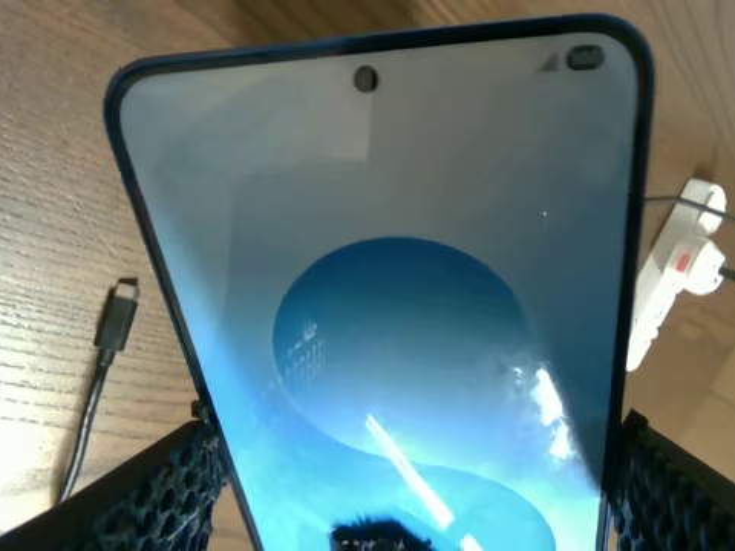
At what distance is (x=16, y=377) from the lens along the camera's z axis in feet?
0.73

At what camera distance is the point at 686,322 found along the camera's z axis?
0.60 m

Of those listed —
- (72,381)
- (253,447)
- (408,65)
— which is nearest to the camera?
(408,65)

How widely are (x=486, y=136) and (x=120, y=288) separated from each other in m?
0.20

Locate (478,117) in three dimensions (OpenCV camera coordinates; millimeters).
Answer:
(16, -23, 70)

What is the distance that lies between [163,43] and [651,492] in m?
0.22

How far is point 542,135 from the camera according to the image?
0.227ft

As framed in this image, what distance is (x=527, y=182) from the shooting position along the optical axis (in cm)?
7.2

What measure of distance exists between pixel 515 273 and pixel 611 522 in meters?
0.05

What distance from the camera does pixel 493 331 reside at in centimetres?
8.0

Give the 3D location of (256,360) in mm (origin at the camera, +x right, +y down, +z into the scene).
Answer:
(-19, 14, 87)

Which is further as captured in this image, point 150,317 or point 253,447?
point 150,317

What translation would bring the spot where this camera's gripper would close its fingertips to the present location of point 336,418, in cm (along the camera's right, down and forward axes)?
(-1.4, -0.9, -0.7)

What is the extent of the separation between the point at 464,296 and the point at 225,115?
4.5 cm

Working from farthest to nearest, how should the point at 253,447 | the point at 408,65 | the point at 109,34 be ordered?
the point at 109,34
the point at 253,447
the point at 408,65

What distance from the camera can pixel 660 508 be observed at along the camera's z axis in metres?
0.07

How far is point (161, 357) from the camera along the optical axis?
253mm

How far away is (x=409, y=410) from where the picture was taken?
85 millimetres

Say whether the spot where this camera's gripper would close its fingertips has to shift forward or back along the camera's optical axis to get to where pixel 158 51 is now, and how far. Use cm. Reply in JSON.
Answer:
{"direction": "forward", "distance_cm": 10.8}

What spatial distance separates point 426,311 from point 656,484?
0.148 ft

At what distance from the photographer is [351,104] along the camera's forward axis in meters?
0.07

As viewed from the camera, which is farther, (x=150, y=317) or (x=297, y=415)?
(x=150, y=317)

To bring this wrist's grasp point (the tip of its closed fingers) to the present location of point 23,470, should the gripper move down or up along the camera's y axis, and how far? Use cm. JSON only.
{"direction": "down", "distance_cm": 5.5}

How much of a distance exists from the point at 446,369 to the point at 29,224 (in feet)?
0.63

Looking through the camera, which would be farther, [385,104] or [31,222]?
[31,222]

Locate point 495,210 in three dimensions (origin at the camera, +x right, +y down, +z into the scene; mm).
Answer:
(20, -10, 74)

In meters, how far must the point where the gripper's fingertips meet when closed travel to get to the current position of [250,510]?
0.03
